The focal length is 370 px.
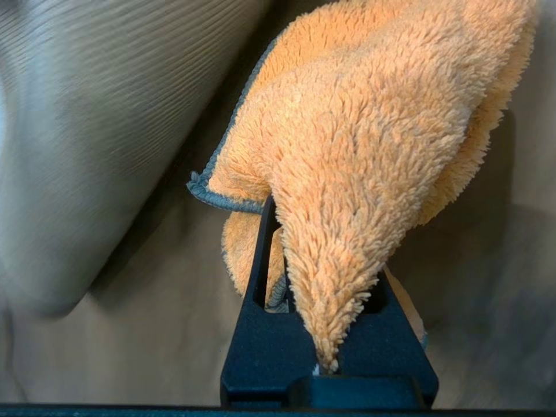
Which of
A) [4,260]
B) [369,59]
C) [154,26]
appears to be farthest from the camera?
[4,260]

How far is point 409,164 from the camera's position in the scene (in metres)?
0.08

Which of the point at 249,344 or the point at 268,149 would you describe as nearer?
the point at 249,344

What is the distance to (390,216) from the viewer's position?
80 mm

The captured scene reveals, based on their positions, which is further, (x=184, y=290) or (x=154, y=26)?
(x=184, y=290)

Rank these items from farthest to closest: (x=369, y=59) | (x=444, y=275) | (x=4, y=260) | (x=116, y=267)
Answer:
(x=116, y=267), (x=4, y=260), (x=444, y=275), (x=369, y=59)

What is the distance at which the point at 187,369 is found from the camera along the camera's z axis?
37.0cm

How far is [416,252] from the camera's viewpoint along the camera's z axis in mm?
189

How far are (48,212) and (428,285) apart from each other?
239mm

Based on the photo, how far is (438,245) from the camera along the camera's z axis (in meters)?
0.18

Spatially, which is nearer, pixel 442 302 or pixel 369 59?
pixel 369 59

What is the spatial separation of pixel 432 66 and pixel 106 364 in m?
0.58

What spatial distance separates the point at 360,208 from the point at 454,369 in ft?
0.52

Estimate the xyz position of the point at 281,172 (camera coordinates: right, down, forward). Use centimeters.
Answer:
(0.1, -0.9, 9.1)

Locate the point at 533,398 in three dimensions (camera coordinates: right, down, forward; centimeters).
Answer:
(11.9, 8.9, 16.8)

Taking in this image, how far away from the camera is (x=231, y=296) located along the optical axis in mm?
286

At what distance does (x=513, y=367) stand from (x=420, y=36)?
0.16 m

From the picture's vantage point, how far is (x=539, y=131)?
0.14 metres

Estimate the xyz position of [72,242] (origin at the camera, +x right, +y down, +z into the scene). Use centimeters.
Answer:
(-15.0, 2.5, 26.6)

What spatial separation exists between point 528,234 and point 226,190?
0.13 metres

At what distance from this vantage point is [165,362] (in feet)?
1.31

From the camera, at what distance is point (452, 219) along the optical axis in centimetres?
17.3
